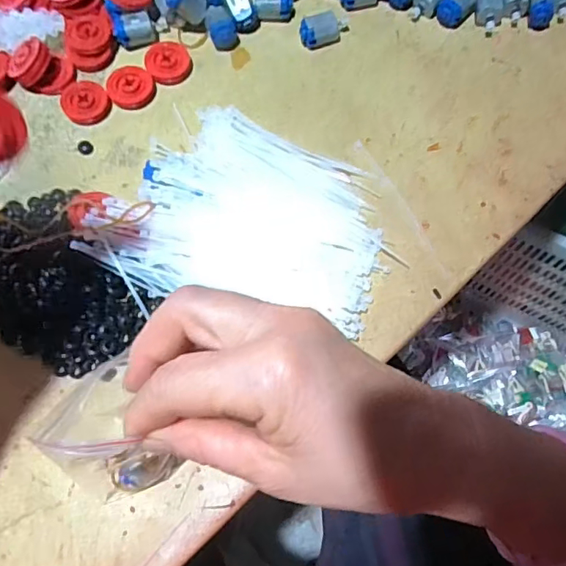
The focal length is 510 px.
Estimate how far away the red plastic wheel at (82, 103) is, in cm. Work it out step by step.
Edge pixels: (59, 103), (111, 103)
Physical size ≈ 3.7 cm
Size in pixels = 111 - 59 = 52 px
Depth = focal length · physical size / size in pixels = 510 · 3.7 / 52 = 36.3 cm
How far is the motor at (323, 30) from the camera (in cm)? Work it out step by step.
Edge pixels: (299, 37), (347, 24)
Physical size ≈ 3.6 cm
Size in pixels = √((347 - 299)² + (37 - 24)²) = 50 px
Depth = focal length · physical size / size in pixels = 510 · 3.6 / 50 = 36.7 cm
